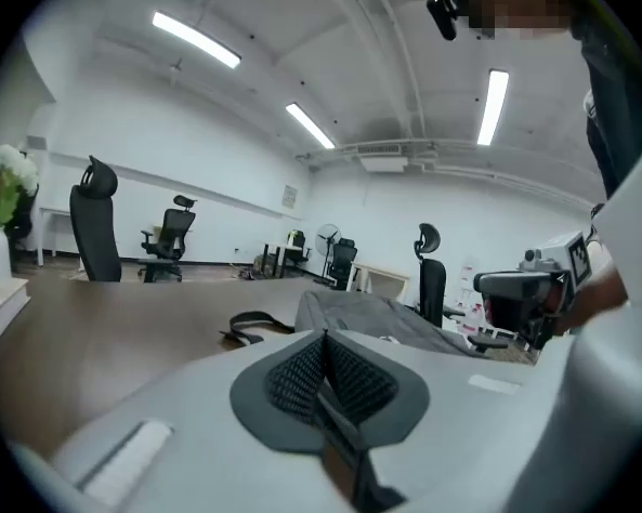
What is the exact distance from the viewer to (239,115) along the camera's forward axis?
91.32 inches

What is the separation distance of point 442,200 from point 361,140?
2133mm

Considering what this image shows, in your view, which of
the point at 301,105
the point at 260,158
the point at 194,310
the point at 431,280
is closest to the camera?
the point at 194,310

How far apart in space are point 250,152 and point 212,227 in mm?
1715

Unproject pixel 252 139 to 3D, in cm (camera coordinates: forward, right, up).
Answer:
(276.8, -140.2, 240.0)

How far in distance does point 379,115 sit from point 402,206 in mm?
1820

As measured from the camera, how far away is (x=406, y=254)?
304.5 centimetres

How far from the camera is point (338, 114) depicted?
241.9 cm

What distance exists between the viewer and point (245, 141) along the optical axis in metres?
2.67

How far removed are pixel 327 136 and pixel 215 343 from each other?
3.15 m

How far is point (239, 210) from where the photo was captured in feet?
10.32

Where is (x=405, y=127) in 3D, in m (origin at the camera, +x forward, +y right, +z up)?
(2.170, 1.451, 2.222)

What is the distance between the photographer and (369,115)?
228.0 centimetres

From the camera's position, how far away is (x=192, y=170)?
84.62 inches

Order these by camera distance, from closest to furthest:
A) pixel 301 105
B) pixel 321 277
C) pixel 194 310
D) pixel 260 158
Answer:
pixel 194 310 < pixel 301 105 < pixel 260 158 < pixel 321 277

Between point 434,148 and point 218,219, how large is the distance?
156.54 inches

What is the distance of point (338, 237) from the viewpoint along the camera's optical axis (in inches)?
146.98

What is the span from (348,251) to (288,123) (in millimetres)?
2906

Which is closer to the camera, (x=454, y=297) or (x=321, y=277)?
(x=454, y=297)

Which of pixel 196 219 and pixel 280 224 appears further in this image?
pixel 280 224

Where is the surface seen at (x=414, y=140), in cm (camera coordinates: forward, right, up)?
(205.8, 148.5, 185.3)

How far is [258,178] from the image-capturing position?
10.445 ft

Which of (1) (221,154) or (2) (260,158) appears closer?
(1) (221,154)
